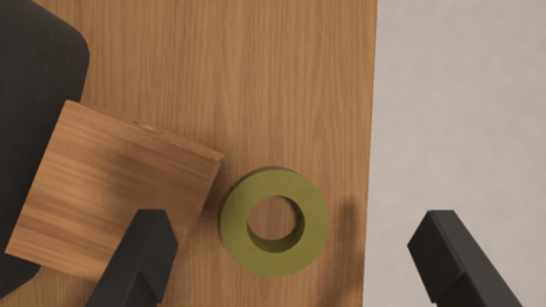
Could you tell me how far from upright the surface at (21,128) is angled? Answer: 0°
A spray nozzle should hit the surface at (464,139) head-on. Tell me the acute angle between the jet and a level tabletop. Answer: 90°
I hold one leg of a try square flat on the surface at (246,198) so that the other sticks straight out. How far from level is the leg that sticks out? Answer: 90°
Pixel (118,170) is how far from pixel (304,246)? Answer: 0.10 m
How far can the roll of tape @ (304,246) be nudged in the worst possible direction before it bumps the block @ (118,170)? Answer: 0.01 m
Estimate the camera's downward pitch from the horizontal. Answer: 84°
